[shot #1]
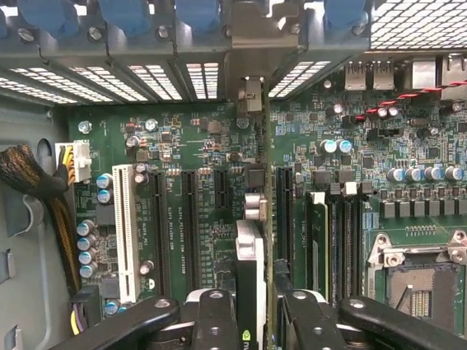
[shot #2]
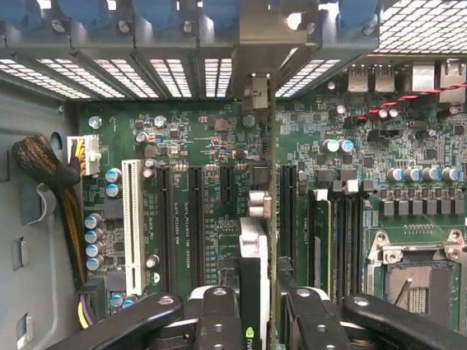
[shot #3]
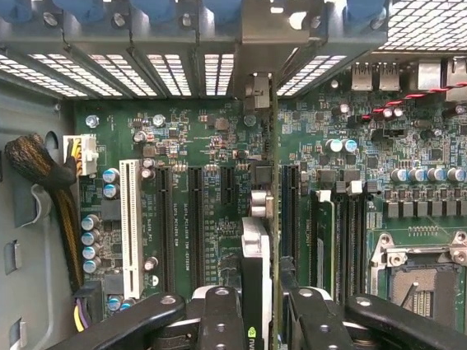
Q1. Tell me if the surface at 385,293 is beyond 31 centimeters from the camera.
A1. Nope

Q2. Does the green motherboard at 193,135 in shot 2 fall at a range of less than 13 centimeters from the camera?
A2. Nope

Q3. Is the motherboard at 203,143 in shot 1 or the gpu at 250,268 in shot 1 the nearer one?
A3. gpu

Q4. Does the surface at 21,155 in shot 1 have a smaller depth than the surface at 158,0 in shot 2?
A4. Nope

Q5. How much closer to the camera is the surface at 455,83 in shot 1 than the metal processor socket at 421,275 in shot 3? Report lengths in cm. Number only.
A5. 6.5

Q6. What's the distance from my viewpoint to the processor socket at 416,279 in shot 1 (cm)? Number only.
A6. 22.3

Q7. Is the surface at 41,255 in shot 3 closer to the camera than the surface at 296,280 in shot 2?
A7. Yep

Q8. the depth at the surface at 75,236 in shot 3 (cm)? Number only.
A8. 20.0

